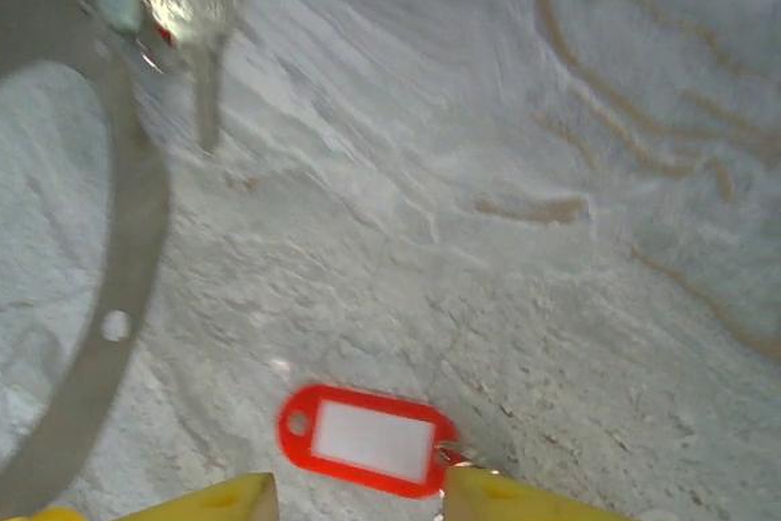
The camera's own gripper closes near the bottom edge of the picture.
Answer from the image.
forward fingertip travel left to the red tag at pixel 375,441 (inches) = 1.4
